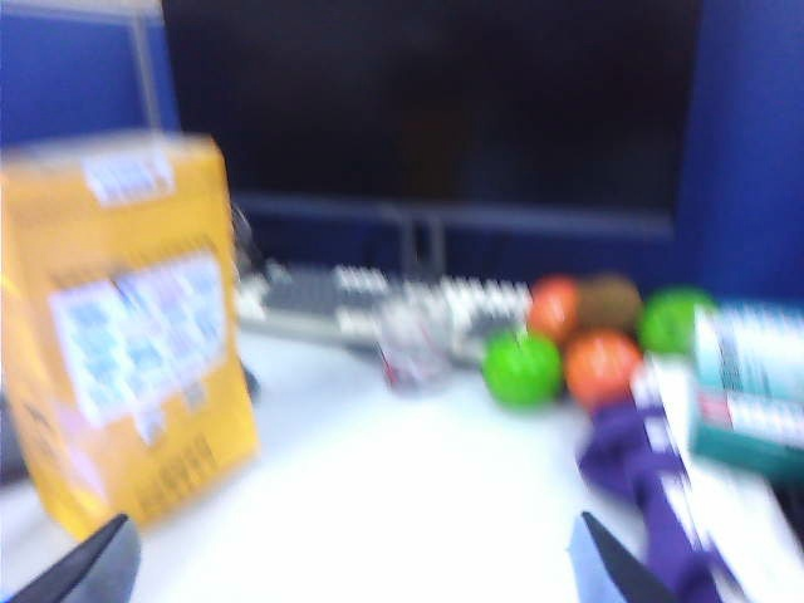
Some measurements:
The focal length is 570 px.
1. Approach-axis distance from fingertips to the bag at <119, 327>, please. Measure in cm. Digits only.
24.6
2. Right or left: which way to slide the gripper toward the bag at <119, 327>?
left
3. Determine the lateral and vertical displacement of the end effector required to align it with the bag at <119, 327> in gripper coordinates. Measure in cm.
left: 18.6, down: 13.1
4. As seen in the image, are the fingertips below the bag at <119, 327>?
yes
